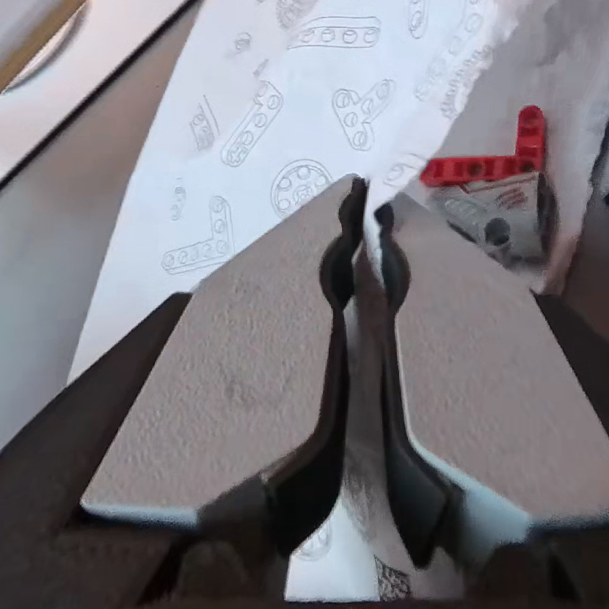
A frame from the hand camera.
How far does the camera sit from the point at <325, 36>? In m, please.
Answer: 0.146m.
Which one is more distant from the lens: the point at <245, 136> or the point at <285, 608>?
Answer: The point at <245, 136>.
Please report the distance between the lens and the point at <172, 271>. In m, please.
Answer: 0.180m.
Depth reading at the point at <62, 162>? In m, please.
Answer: 0.276m.
